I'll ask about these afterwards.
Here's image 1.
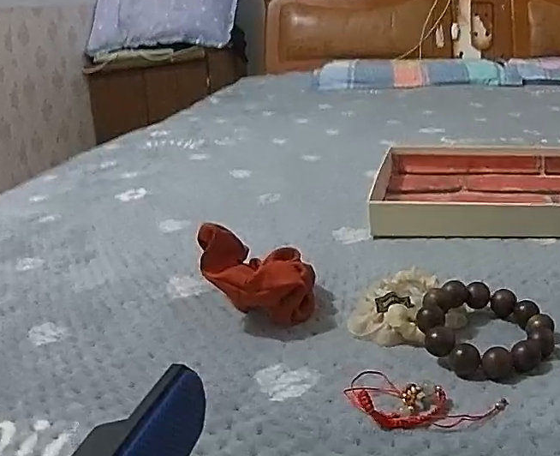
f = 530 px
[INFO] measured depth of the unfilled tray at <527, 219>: 0.464 m
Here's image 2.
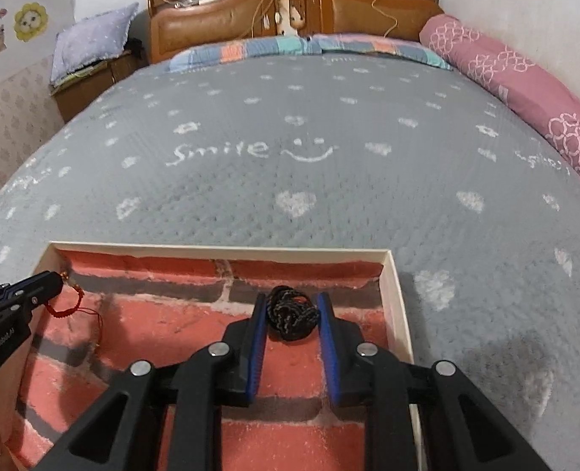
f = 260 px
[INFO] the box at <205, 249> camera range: 0.186 m
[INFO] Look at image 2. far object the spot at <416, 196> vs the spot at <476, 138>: The spot at <476, 138>
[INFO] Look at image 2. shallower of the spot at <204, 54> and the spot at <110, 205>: The spot at <110, 205>
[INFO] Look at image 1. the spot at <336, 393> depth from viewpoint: 0.301 m
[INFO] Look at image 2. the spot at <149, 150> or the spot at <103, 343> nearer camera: The spot at <103, 343>
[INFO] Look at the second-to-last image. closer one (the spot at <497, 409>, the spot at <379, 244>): The spot at <497, 409>
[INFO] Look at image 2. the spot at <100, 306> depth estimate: 0.182 m
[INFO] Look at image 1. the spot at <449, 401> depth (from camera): 0.278 m
